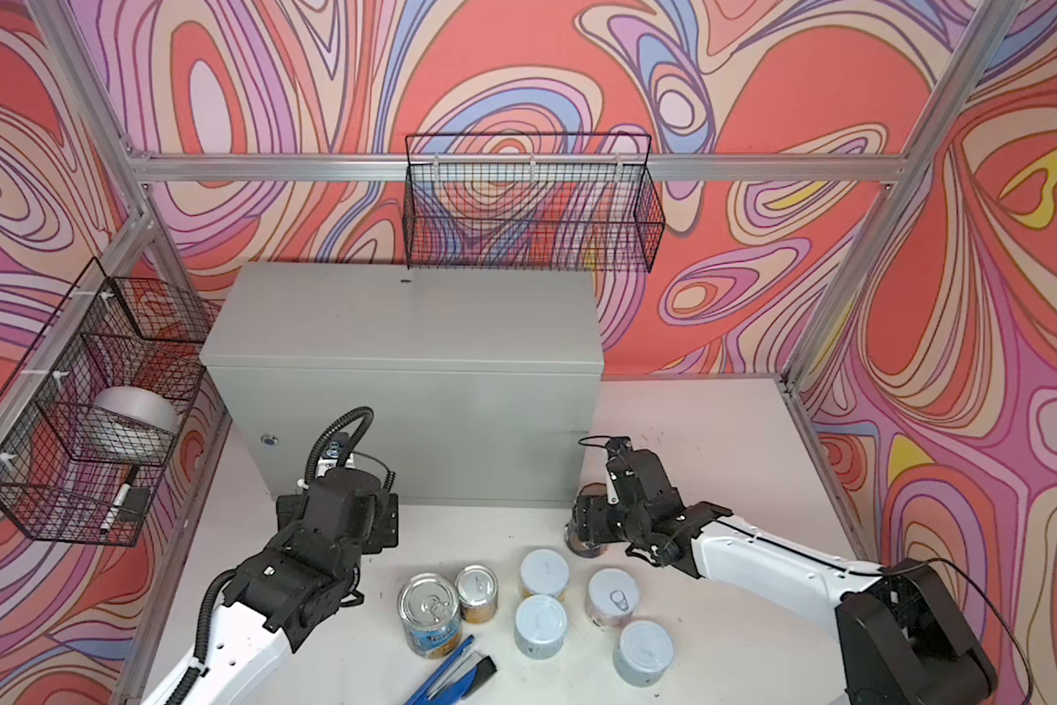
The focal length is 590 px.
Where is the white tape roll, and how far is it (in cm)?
(121, 420), 70.3 cm
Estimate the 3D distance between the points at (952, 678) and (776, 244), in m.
0.828
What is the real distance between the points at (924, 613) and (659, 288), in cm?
77.2
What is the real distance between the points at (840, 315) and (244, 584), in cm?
114.7
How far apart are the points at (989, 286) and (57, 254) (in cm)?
124.7
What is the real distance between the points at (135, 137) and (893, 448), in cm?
130.7
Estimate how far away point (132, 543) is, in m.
0.697
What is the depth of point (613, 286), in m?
1.131
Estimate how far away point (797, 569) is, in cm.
53.6
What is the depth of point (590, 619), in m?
0.894
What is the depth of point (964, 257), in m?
0.840
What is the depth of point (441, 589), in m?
0.825
